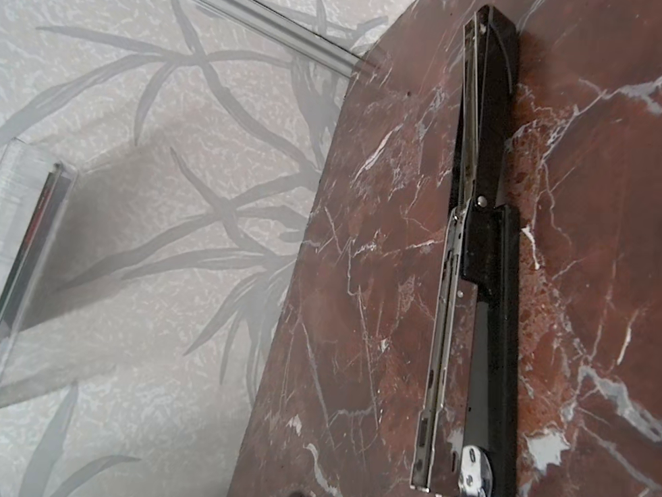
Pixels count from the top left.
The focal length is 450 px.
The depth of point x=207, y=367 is 764 mm.
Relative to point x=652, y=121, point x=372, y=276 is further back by 232 mm.
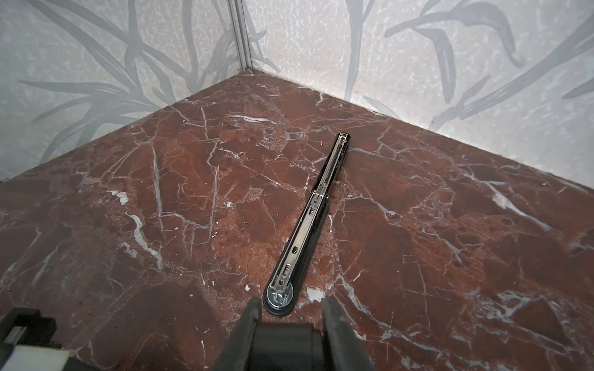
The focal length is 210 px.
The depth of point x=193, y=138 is 440 mm.
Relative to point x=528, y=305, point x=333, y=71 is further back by 309 mm.
